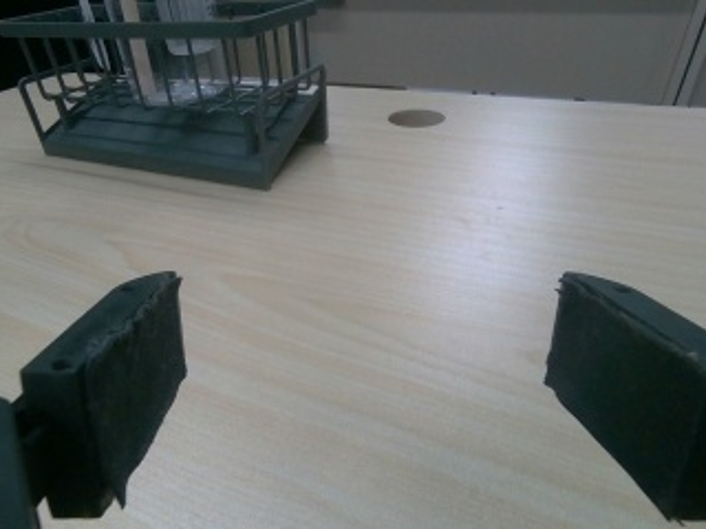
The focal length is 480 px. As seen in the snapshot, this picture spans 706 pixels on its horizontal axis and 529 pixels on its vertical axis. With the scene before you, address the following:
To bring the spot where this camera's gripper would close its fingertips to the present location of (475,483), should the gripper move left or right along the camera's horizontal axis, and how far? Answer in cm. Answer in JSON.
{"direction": "right", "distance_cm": 3.7}

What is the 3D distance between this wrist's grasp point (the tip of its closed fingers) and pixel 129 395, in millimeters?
56

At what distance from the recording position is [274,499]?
0.485 feet

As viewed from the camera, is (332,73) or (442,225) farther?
(332,73)

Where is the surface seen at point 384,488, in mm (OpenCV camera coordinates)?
(10, 70, 150)

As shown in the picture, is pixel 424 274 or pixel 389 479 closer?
pixel 389 479

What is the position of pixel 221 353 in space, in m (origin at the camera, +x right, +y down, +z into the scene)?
(-0.055, 0.038, 0.199)

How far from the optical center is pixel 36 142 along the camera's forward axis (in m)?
0.426

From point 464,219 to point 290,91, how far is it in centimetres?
16.9

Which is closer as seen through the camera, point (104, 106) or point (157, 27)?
point (157, 27)

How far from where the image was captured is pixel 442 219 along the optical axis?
0.283m

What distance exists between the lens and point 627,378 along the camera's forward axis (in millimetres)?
77

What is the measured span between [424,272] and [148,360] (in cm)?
17.8

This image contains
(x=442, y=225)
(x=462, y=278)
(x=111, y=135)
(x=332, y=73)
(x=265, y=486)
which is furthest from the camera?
(x=332, y=73)

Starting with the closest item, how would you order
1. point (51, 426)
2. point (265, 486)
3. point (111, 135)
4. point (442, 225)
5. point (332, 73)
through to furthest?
1. point (51, 426)
2. point (265, 486)
3. point (442, 225)
4. point (111, 135)
5. point (332, 73)

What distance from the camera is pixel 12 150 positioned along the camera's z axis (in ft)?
1.337

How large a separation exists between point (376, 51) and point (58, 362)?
1747mm

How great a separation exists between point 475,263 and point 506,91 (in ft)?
4.893

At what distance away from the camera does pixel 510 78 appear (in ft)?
5.043

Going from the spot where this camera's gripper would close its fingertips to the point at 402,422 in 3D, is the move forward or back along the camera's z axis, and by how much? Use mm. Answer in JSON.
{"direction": "forward", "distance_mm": 58}

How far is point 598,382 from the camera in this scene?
8.4 centimetres

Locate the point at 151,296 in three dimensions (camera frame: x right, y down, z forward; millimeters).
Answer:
(-36, 6, 82)

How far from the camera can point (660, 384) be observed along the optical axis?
0.071 meters

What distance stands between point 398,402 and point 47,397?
0.134 m

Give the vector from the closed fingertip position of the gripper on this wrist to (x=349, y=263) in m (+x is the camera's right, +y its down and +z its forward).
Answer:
(-0.003, -0.007, 0.138)

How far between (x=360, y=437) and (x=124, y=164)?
30.3cm

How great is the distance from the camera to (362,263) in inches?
9.84
